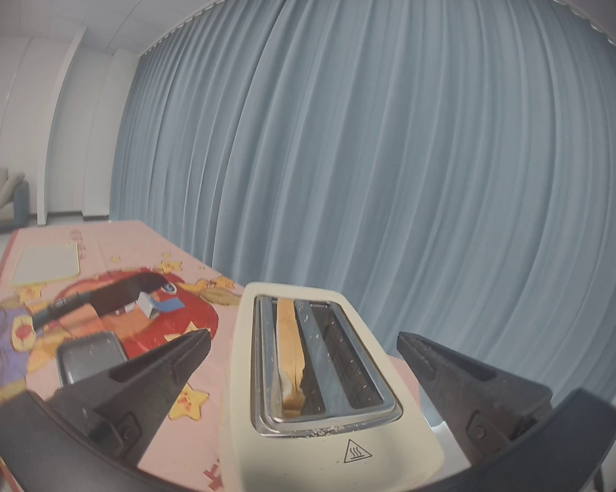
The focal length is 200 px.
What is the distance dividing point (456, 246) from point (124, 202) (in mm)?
3381

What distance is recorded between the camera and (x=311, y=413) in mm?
96

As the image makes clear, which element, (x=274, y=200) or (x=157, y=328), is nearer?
(x=157, y=328)

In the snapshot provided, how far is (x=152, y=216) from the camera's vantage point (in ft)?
5.370

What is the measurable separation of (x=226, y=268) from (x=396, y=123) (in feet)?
4.009

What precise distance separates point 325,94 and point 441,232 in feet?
2.730

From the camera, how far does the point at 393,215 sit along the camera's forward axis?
31.84 inches

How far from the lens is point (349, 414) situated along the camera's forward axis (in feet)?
0.323

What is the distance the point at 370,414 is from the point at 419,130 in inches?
37.22

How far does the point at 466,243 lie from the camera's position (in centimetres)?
67.7

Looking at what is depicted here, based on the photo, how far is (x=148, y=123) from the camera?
5.168 feet

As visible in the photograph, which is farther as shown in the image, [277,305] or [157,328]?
[157,328]

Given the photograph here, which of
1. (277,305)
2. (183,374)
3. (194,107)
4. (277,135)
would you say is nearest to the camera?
(183,374)

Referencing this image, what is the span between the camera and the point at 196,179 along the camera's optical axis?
1265 millimetres

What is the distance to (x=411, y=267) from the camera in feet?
2.597

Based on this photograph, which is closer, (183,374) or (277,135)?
(183,374)

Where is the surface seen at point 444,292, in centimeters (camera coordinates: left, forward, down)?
(-57.6, 73.6, 20.0)

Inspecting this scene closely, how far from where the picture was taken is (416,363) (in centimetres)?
7.9

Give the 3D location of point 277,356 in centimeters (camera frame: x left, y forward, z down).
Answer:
(2.2, 13.5, 8.1)

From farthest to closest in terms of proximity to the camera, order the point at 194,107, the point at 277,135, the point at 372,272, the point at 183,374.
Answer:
the point at 194,107, the point at 277,135, the point at 372,272, the point at 183,374

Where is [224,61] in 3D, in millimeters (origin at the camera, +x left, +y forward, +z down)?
(612, 1045, -1348)

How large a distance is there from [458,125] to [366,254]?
2.256ft

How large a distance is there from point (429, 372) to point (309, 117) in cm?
103.2
